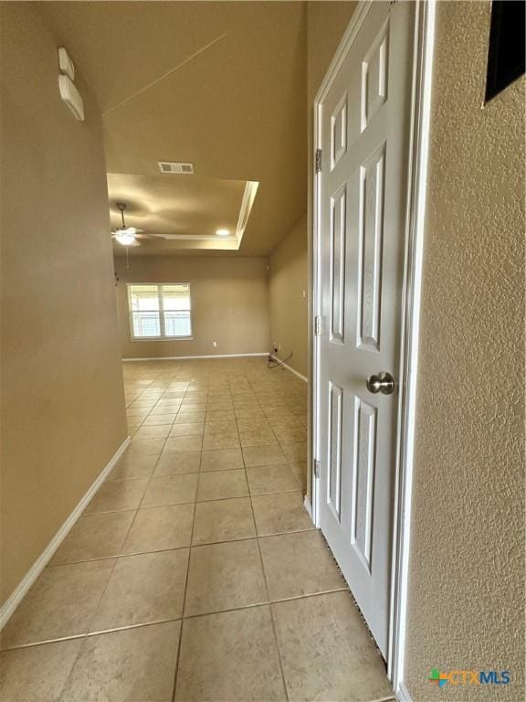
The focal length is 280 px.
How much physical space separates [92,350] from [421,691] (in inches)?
84.5

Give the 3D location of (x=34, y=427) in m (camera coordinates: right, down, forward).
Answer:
(-1.05, 0.35, 1.28)

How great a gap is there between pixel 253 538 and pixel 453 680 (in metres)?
0.96

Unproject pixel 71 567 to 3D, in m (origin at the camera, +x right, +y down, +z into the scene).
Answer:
(-0.89, 1.00, 1.29)

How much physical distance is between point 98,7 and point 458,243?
7.30ft

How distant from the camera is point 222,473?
2045 millimetres

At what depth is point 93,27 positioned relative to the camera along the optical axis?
156 cm

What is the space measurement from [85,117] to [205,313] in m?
5.52

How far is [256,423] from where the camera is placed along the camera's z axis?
2.97 meters

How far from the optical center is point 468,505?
1.89ft

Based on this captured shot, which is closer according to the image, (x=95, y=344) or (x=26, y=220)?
(x=26, y=220)

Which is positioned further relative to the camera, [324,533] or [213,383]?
[213,383]

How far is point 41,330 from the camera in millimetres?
1347

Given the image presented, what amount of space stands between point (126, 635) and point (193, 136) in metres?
3.26

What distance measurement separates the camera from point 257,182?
11.1 ft

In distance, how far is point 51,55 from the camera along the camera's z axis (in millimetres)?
1511

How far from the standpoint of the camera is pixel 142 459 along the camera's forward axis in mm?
2270

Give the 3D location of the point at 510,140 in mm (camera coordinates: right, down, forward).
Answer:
(417, -354, 467)

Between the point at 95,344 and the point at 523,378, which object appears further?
the point at 95,344

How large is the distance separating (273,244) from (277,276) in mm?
707

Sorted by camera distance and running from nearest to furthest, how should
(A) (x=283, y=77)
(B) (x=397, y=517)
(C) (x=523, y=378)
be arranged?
1. (C) (x=523, y=378)
2. (B) (x=397, y=517)
3. (A) (x=283, y=77)

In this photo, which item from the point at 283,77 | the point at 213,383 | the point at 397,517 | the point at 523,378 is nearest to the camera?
the point at 523,378

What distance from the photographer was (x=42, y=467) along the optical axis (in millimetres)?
1325
